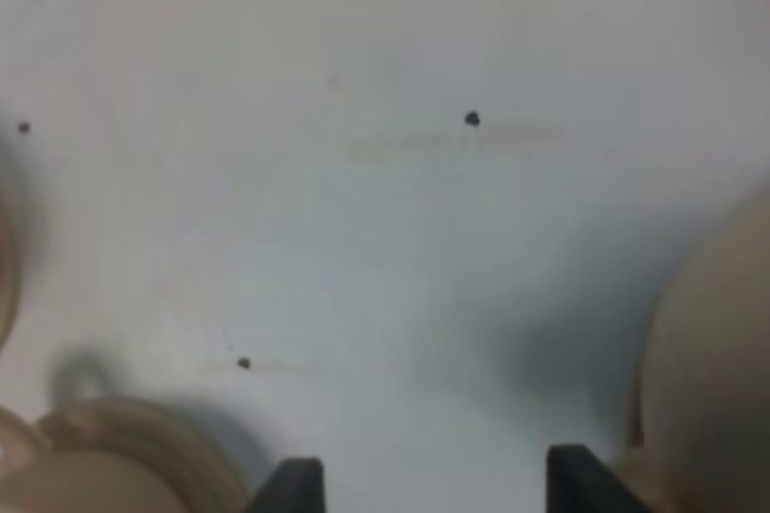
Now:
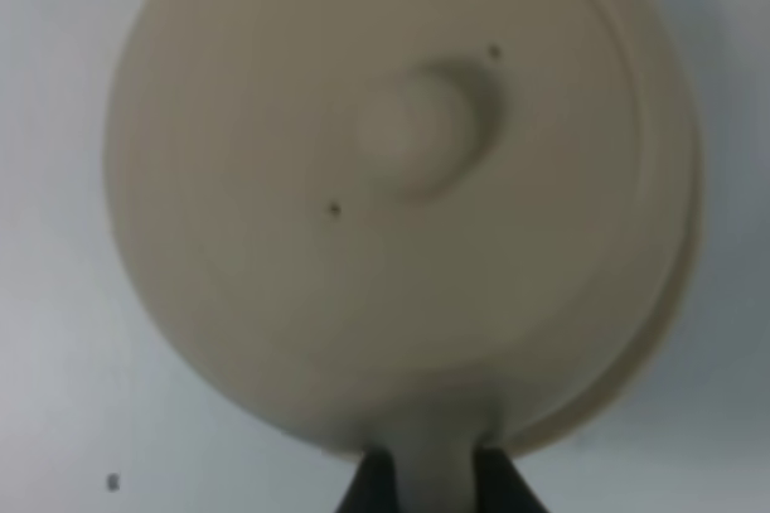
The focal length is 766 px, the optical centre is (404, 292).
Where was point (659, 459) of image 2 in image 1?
out of view
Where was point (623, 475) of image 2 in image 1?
out of view
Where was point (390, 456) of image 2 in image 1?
on the gripper
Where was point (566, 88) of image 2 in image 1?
out of view
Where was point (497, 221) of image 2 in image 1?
out of view
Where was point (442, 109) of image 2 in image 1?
out of view
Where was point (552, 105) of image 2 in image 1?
out of view
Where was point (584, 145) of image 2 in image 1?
out of view
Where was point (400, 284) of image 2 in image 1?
out of view
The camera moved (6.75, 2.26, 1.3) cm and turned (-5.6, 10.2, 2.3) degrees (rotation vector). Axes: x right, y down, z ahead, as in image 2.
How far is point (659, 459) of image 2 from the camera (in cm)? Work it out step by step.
Same point in image 1: out of view, so can't triangulate
Depth by eye ≈ 17.3 cm
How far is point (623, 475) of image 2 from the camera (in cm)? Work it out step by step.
Same point in image 1: out of view, so can't triangulate
Depth by eye ≈ 17.4 cm
